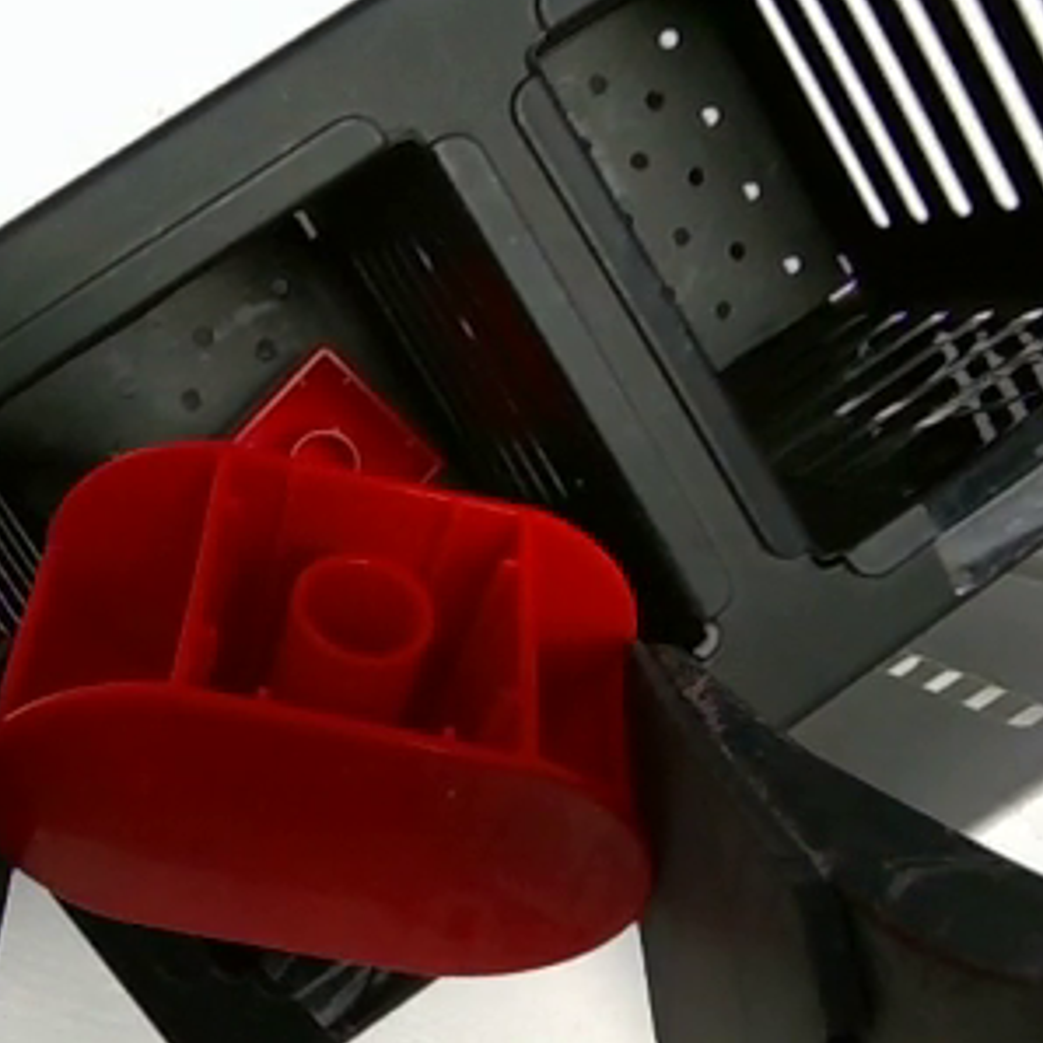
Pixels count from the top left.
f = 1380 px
Is the red rounded brick's width under 130 millimetres?
yes

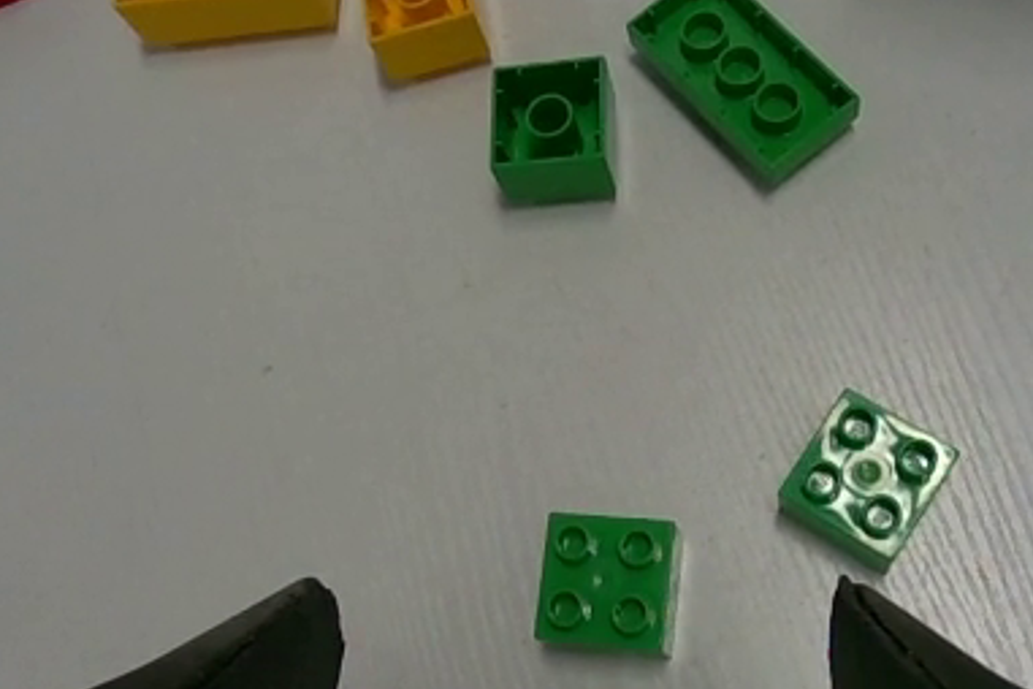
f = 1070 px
Is the square green brick's width under 23 millimetres?
no

